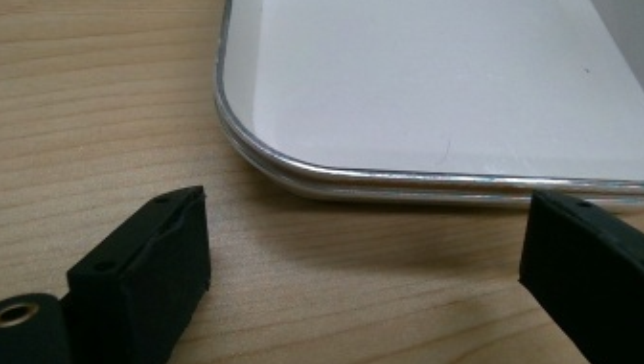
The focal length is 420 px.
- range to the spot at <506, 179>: 9.7 cm
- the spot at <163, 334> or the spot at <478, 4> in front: The spot at <163, 334>
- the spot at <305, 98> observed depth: 12.7 cm
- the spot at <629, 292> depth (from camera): 6.3 cm
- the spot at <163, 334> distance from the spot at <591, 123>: 14.0 cm
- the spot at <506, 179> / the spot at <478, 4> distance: 10.0 cm
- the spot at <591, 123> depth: 13.6 cm
